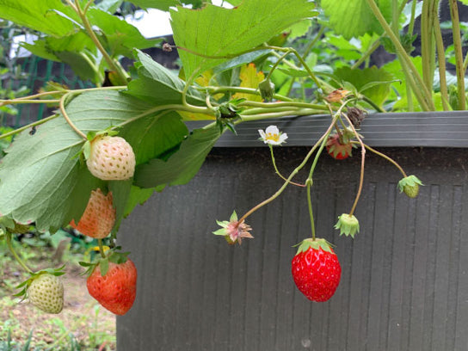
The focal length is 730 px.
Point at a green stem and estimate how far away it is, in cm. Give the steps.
Location: (290, 176)
Edge pixels: (240, 223), (334, 122)
Span in pixels = sqrt((334 - 240)^2 + (223 - 122)^2) = 138 px
Real span ≈ 7.4 cm
Depth = focal length * real span / span in pixels = 730 * 7.4 / 138 = 39.1 cm
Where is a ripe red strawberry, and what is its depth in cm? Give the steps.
Location: (316, 269)
Edge pixels: (311, 238), (321, 301)
Span in pixels = sqrt((321 - 311)^2 + (301 - 238)^2) = 64 px
Real span ≈ 3.5 cm
Depth = focal length * real span / span in pixels = 730 * 3.5 / 64 = 39.9 cm
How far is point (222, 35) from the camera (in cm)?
39.2
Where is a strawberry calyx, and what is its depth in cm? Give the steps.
Location: (34, 277)
Edge pixels: (13, 295), (64, 265)
Span in pixels = sqrt((64 - 13)^2 + (295 - 265)^2) = 59 px
Real span ≈ 3.7 cm
Depth = focal length * real span / span in pixels = 730 * 3.7 / 59 = 45.8 cm
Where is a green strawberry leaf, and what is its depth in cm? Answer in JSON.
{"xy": [56, 163], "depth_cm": 40.2}
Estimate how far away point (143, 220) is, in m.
0.551
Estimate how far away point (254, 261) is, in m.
0.488
